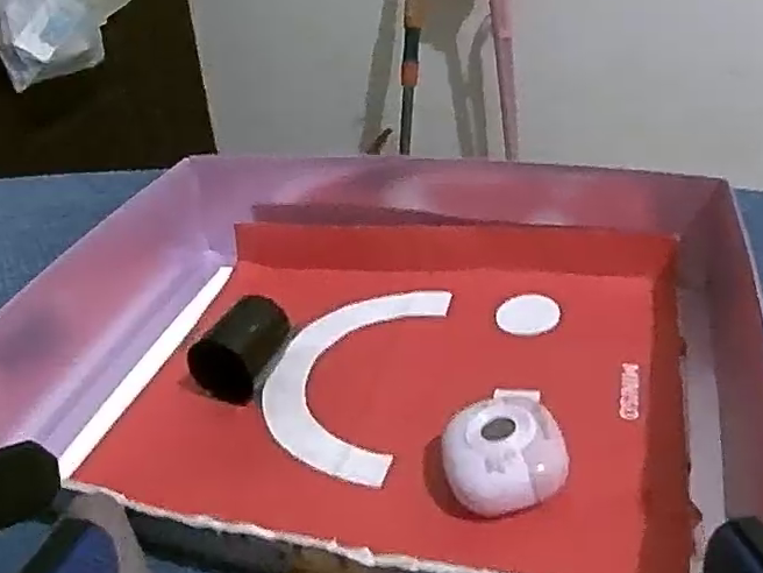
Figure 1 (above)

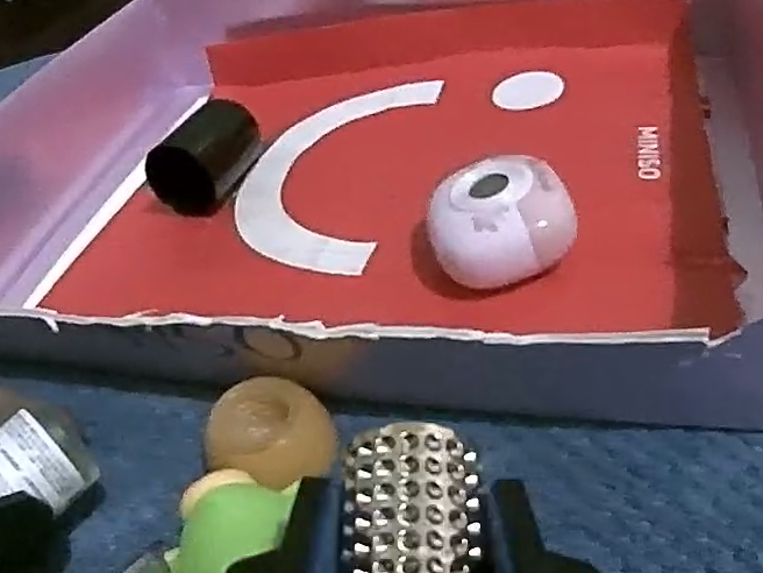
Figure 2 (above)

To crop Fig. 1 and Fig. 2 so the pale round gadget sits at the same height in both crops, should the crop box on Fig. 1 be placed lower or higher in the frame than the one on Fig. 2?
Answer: Lower
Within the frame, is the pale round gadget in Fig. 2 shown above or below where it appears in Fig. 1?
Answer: Above
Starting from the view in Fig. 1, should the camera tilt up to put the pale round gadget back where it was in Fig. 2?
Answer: No
